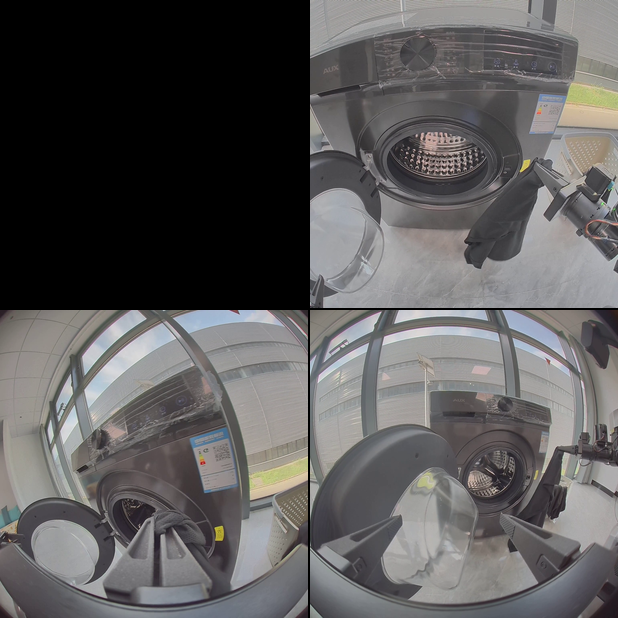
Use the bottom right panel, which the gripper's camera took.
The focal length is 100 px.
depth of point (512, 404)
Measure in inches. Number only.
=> 14.9
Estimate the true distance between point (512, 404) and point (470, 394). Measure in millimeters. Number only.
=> 178
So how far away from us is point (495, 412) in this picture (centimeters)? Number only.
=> 38.3
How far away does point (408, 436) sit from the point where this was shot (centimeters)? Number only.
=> 14.3
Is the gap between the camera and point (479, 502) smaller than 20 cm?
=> No.
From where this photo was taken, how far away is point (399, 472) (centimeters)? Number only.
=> 12.8
